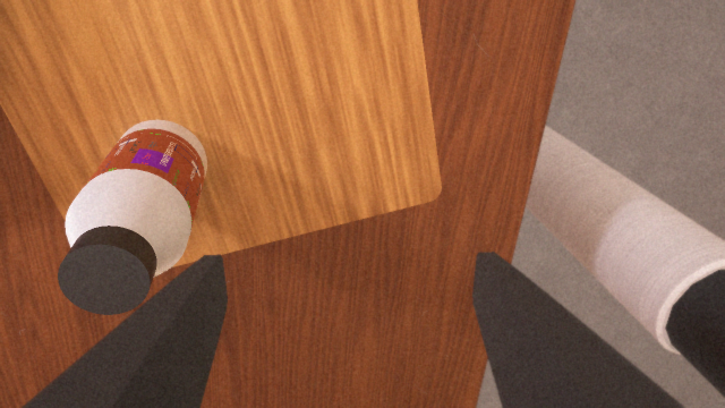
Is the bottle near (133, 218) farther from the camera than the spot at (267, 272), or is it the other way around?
spot at (267, 272)
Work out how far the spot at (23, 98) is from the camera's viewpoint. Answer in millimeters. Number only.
252
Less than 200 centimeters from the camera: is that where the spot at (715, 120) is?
Yes
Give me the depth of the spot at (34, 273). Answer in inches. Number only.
11.6
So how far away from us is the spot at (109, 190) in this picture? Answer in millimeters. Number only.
195
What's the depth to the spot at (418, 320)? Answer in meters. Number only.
0.360
